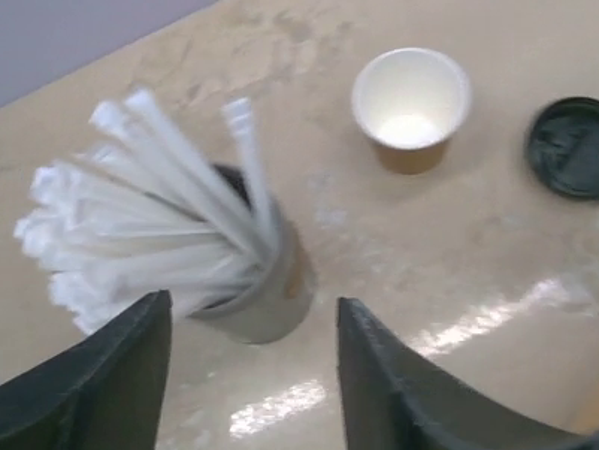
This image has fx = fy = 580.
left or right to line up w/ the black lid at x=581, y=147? right
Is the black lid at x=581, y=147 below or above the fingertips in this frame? above
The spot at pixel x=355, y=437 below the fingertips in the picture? yes
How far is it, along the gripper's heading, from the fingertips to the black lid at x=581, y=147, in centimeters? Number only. 28.7
